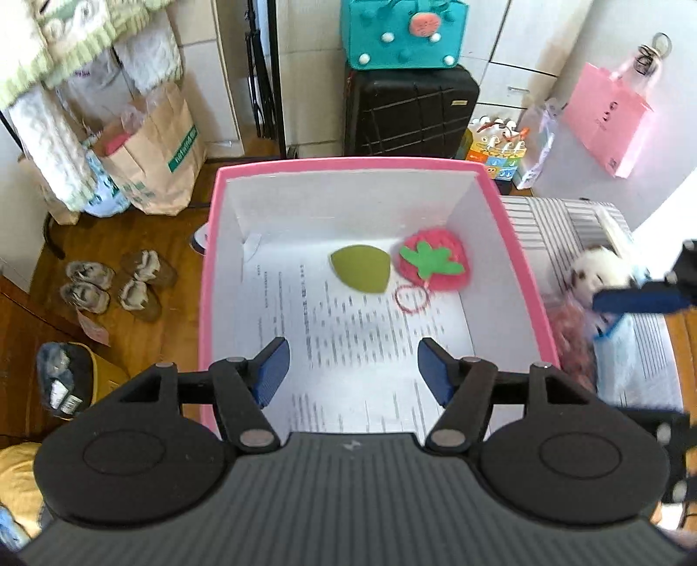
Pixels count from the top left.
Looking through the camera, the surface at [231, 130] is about 1110 millimetres away.
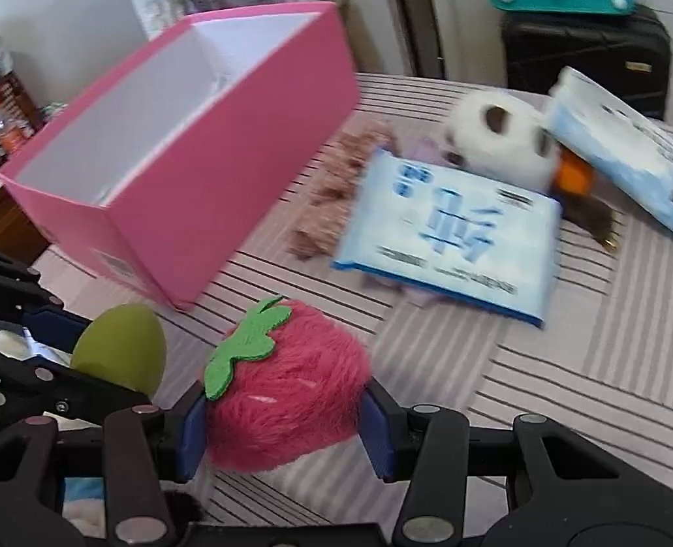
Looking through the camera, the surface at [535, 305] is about 266 millimetres away.
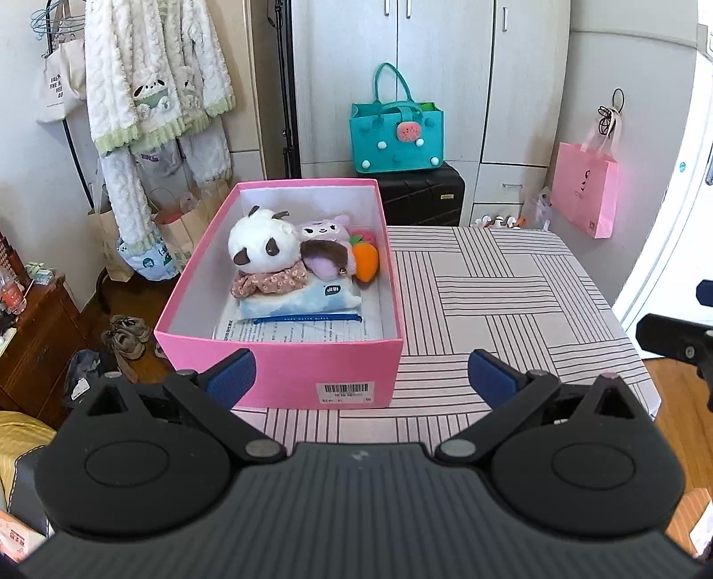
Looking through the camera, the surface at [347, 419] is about 300 millimetres away.
